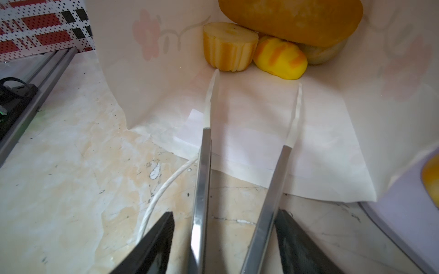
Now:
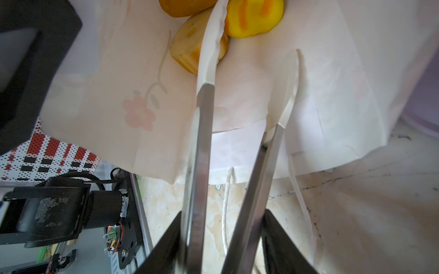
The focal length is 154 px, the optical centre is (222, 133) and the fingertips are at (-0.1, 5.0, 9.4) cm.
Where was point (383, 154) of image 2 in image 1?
[337, 224]
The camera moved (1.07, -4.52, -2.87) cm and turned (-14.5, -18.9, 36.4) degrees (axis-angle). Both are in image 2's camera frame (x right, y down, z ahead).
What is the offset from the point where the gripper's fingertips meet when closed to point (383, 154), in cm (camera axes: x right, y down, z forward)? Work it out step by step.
Match in image 1: (337, 224)
Lens distortion: small
Corrected for the turn = (337, 224) rotated by (14.5, 18.9, -36.4) degrees = (470, 75)
Disparity in x = 470 − 383 = 87 px
Pixels from centre = 470 − 222 = 248 px
Depth = (focal length × move right − pixels from centre × move ahead) ÷ disparity = (154 × 1.07 − 248 × (-2.87)) ÷ 87 = (164.78 − (-711.76)) ÷ 87 = 876.54 ÷ 87 = 10.1 cm
Right of the camera = (x − centre x) × depth ÷ focal length = (383 − 222) × 10.1 ÷ 154 = 10.6 cm
Down from the camera = (y − centre y) × depth ÷ focal length = (154 − 133) × 10.1 ÷ 154 = 1.4 cm
Offset = (right, down, depth) − fingertips = (10.6, 1.4, 10.1) − (-0.1, 5.0, 9.4) = (10.7, -3.6, 0.7) cm
Between the fingers? no
